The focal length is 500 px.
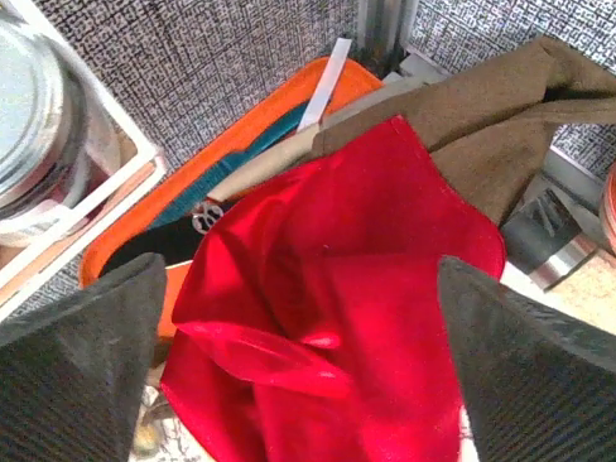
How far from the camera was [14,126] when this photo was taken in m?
0.14

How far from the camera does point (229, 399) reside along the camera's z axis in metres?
0.31

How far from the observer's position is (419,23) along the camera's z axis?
46.5 centimetres

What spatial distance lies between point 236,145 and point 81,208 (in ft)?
0.89

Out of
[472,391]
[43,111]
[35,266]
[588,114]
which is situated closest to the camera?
[472,391]

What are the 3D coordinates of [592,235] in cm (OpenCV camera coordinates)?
(21.1, 0.3, 36.5)

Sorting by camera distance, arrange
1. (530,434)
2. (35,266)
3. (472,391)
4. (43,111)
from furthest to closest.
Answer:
(35,266) > (43,111) > (472,391) > (530,434)

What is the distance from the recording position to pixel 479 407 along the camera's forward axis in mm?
115

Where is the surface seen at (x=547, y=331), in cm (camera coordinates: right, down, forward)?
(4.3, 1.8, 8.9)

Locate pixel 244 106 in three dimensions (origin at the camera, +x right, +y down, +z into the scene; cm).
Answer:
(-5.6, -10.9, 42.6)

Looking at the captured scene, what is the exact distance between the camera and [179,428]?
36.3 cm

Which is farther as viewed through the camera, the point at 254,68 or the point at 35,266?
the point at 254,68

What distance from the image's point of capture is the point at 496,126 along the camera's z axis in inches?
14.27

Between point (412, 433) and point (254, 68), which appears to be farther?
point (254, 68)

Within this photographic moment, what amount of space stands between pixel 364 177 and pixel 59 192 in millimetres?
225

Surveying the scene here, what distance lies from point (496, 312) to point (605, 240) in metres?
0.31

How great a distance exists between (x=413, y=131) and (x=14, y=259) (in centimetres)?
27.8

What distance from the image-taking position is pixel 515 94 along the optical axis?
1.199ft

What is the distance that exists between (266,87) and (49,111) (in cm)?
30.6

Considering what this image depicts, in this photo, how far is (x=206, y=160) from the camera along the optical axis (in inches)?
16.82

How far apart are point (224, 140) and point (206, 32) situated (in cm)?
11.4

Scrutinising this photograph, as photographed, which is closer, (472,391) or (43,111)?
(472,391)

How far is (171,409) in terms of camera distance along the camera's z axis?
0.36m
